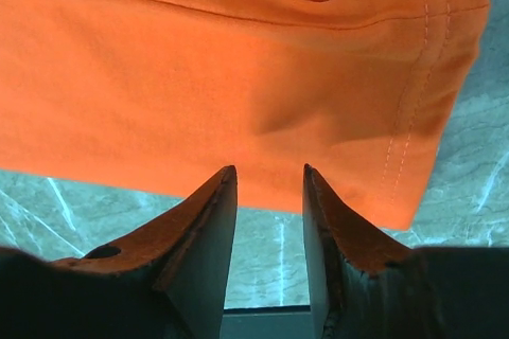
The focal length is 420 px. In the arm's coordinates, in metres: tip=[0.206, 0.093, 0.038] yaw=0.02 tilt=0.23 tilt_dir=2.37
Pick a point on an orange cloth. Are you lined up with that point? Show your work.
Orange cloth: at (145, 31)
Where the gripper would land: (281, 129)
Gap right in the picture: about -0.048 m
Gap up in the picture: about 0.040 m
Picture right, in the arm's axes = (cos(yaw), sin(yaw)) = (cos(0.02), sin(0.02)) = (1.000, 0.020)
Picture up, in the arm's axes = (-sin(yaw), cos(yaw)) = (-0.020, 1.000)
Move = gap right * picture right + gap up * picture up = -0.048 * (1.000, 0.020) + 0.040 * (-0.020, 1.000) = (-0.049, 0.039) m
Target = tip + move = (0.206, 0.093) + (-0.049, 0.039) = (0.157, 0.132) m
Length of the move = sqrt((-0.049)^2 + 0.039^2) = 0.063 m
Lined up (within 0.02 m)? 0.063 >= 0.02, so no
